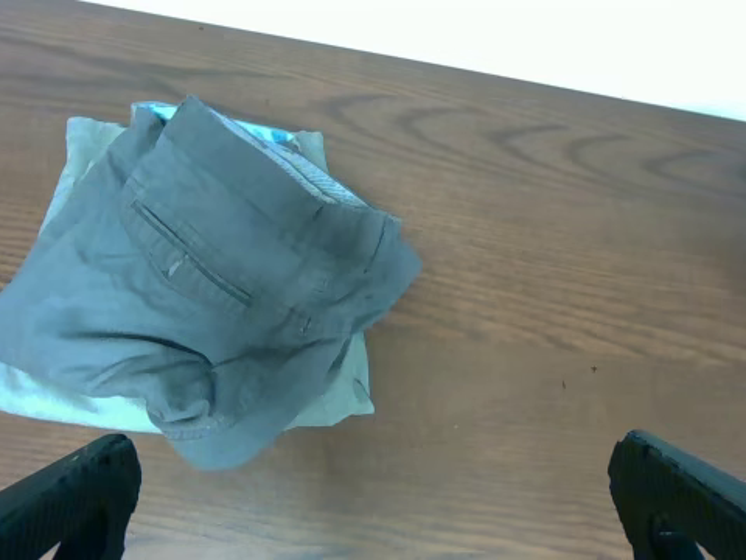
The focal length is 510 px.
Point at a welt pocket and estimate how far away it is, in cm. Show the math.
Position in the image: (181, 257)
Edges: (167, 280), (194, 249)
Size in pixels = sqrt((194 - 167)^2 + (280 - 249)^2) = 41 px
Real size ≈ 3.0 cm
Distance from the camera = focal length * real size / size in pixels = 510 * 3.0 / 41 = 37.3 cm
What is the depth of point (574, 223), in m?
0.557
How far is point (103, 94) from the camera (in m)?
0.521
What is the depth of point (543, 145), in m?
0.595
